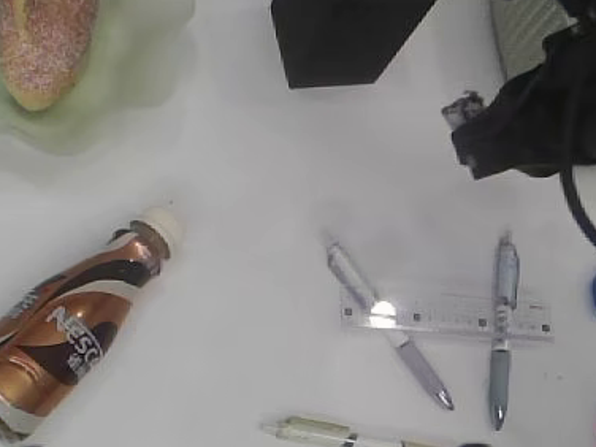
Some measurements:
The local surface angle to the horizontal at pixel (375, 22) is 89°.
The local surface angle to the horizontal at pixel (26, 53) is 38°.
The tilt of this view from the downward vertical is 29°.
